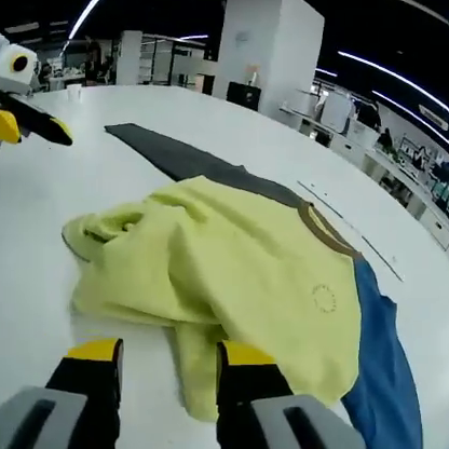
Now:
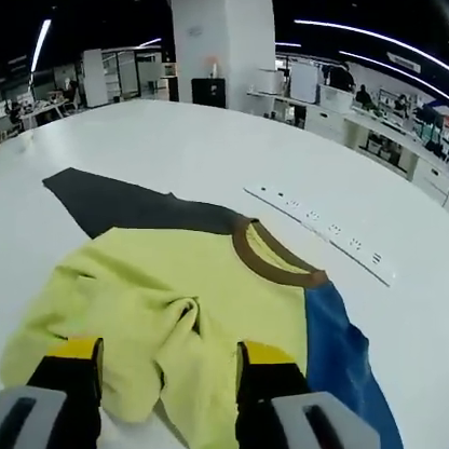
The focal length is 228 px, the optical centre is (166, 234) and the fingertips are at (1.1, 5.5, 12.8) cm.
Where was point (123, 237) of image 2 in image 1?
[212, 186]
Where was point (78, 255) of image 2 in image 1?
[175, 189]
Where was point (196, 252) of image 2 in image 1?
[274, 213]
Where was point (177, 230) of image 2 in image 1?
[255, 194]
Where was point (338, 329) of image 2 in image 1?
[375, 294]
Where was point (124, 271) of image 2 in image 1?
[220, 210]
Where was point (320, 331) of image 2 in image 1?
[364, 291]
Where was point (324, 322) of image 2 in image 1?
[366, 285]
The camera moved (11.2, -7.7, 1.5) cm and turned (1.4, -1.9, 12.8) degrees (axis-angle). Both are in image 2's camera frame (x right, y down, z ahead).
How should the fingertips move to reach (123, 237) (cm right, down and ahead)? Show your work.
In image 1: (212, 186)
Lens distortion: small
With the camera's turn undone = (212, 186) rotated by (-1.4, 1.9, -12.8) degrees = (208, 182)
Shift in x = 208 − 123 = 85 px
Pixels from centre = 208 − 166 = 42 px
Depth = (focal length × move right − pixels from centre × move ahead) / shift = (228 × 11.2 − 42 × 1.5) / 85 = (2553.6 − 63) / 85 = 2490.6 / 85 = 29.3 cm
Right of the camera = (x − centre x) × depth / focal length = (123 − 166) × 29.3 / 228 = -5.5 cm
Down from the camera = (y − centre y) × depth / focal length = (237 − 234) × 29.3 / 228 = 0.4 cm
Offset = (right, down, depth) − fingertips = (-5.5, 0.4, 29.3) − (1.1, 5.5, 12.8) = (-6.6, -5.1, 16.5) cm
Would closing now pinch that exact spot? no
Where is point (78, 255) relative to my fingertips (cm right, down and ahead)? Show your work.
In image 1: (175, 189)
Lens distortion: small
With the camera's turn undone = (175, 189) rotated by (-1.4, 1.9, -12.8) degrees = (173, 193)
Shift in x = 173 − 78 = 95 px
Pixels from centre = 173 − 166 = 7 px
Depth = (focal length × move right − pixels from centre × move ahead) / shift = (228 × 11.2 − 7 × 1.5) / 95 = (2553.6 − 10.5) / 95 = 2543.1 / 95 = 26.8 cm
Right of the camera ≈ -10.9 cm
Down from the camera ≈ 2.6 cm
Offset = (right, down, depth) − fingertips = (-10.9, 2.6, 26.8) − (1.1, 5.5, 12.8) = (-12.0, -2.9, 14.0) cm
Would closing now pinch that exact spot? no
